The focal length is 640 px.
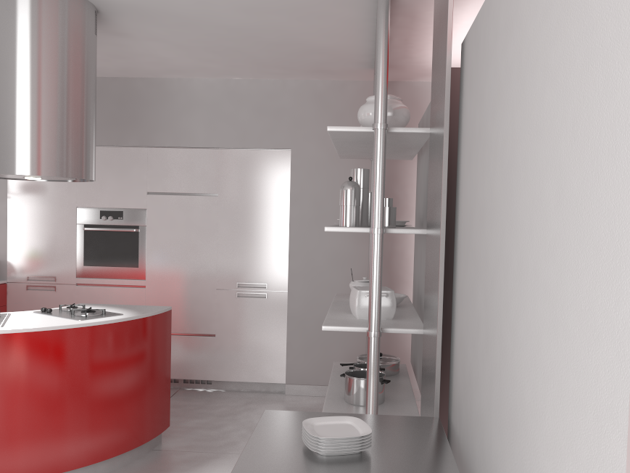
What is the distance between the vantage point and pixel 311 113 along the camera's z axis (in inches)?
208

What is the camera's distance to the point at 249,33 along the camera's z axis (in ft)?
13.1

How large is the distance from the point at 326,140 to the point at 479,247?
11.0 ft

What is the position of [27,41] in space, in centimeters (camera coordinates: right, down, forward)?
(-143, -97, 325)

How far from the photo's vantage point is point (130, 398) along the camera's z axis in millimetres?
3738

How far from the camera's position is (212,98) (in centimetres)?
534

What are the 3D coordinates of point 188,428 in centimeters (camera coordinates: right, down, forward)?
(-87, 133, 445)

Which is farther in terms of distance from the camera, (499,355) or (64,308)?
(64,308)

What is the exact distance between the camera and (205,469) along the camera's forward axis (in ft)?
12.3

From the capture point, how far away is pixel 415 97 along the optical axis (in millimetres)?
5206

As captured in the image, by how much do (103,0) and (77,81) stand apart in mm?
460

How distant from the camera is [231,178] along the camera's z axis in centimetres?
534

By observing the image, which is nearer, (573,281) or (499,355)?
(573,281)

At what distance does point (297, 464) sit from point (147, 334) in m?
2.05

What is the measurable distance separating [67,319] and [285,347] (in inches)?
84.3

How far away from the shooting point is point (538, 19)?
1418 mm

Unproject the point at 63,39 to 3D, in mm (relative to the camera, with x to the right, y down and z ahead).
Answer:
(-1287, -1007, 3343)

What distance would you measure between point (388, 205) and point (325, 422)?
1406mm

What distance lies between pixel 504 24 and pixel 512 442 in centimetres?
112

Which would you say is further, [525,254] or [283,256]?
[283,256]

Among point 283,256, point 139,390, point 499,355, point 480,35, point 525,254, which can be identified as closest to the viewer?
point 525,254

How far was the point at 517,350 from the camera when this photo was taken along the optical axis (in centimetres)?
150

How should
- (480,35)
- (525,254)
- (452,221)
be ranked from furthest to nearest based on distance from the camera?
(452,221), (480,35), (525,254)
